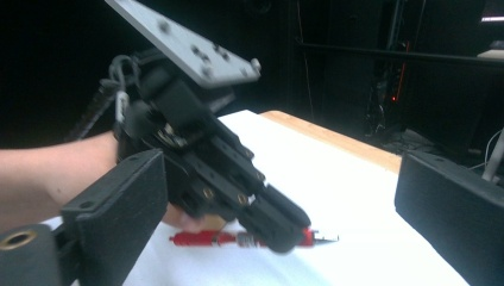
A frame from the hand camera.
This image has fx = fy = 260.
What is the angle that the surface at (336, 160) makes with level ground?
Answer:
about 0°
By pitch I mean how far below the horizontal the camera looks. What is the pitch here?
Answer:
about 27°
